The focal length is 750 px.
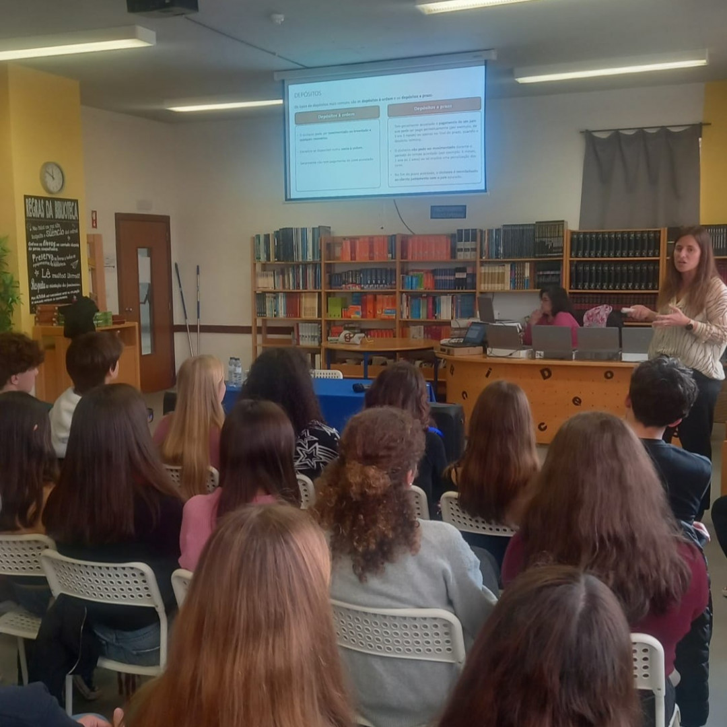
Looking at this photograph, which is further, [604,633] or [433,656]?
[433,656]

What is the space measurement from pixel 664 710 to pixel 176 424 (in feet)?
6.54

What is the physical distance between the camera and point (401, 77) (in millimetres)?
6035

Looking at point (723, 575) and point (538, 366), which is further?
point (538, 366)

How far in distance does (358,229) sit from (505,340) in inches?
117

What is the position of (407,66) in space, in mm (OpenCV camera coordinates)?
(353, -2380, 6004)

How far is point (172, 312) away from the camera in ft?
30.1

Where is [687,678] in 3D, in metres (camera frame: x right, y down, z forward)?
(0.84, 0.81, 1.94)

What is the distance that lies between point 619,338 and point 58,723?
5160mm

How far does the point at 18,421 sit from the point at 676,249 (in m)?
3.07

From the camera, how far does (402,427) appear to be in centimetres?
180

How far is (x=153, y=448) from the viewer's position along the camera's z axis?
2205 mm

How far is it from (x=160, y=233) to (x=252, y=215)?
1112mm

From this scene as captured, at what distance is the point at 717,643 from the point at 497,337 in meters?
3.40

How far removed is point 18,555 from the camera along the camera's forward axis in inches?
85.1

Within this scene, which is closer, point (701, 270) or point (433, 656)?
point (433, 656)

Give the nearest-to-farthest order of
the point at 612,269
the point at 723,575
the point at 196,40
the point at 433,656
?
the point at 433,656, the point at 723,575, the point at 196,40, the point at 612,269

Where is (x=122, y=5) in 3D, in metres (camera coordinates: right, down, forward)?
(-1.56, -2.32, 4.86)

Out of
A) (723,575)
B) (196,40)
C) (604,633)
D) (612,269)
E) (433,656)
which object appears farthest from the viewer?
(612,269)

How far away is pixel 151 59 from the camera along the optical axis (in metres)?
6.07

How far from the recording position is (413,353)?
25.6 feet

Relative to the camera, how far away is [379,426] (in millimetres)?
1774

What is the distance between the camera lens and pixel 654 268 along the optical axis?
695cm
